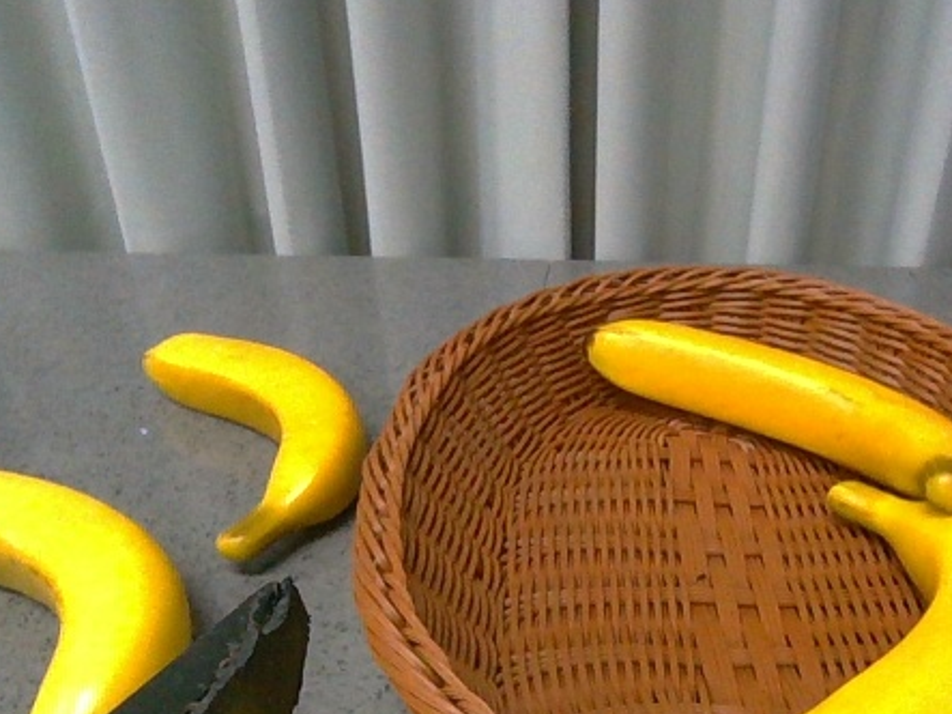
**Question:** Which of these is nearer to the robot's fingertips: the banana basket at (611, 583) or the table banana at (802, 401)?
**Answer:** banana basket

